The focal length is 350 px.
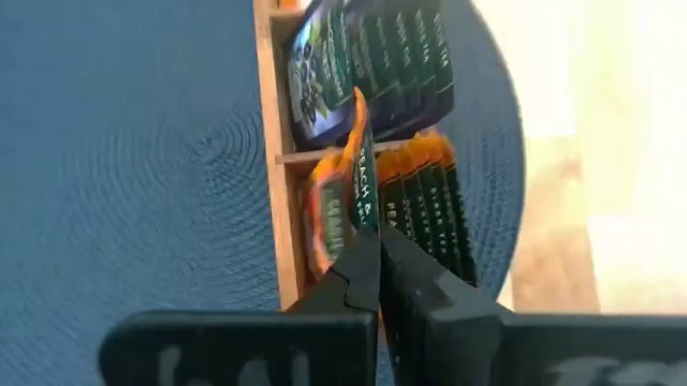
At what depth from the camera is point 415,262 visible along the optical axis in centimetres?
8.2

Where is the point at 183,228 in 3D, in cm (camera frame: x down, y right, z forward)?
(2.2, -9.4, 20.6)

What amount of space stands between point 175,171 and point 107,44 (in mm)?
103

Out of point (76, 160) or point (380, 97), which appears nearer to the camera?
point (380, 97)

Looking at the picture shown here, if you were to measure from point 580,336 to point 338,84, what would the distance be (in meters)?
0.138

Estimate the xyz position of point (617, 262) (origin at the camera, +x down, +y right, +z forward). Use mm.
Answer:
(40, 157, 197)

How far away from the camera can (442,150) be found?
0.426 feet

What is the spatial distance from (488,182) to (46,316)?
0.871 feet

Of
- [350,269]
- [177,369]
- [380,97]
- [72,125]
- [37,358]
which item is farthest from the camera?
[72,125]

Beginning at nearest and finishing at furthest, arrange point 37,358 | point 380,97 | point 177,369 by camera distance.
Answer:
point 177,369 → point 380,97 → point 37,358

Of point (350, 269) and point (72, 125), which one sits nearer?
point (350, 269)

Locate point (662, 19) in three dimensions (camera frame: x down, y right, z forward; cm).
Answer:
(-11.2, 20.8, 22.4)

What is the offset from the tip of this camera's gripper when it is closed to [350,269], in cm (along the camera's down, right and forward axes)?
(-0.1, -0.9, -3.1)

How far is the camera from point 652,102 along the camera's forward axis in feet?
0.704

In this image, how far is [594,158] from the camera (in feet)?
0.685

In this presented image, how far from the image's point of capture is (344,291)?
68mm

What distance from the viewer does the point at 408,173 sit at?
0.428 ft

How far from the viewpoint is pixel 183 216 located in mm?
207

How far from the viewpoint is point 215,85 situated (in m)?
0.223

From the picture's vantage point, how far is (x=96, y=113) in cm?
22.1

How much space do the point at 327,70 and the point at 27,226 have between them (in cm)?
20.4

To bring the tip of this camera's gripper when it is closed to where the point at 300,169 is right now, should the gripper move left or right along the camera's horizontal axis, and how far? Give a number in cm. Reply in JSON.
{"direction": "left", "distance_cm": 3.1}

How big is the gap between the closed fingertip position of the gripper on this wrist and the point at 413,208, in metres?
0.027

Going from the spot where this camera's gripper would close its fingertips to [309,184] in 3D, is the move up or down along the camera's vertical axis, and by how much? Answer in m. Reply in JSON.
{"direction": "up", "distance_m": 0.022}

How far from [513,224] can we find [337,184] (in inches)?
4.72

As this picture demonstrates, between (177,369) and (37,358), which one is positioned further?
(37,358)

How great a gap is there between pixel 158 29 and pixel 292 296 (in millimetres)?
202
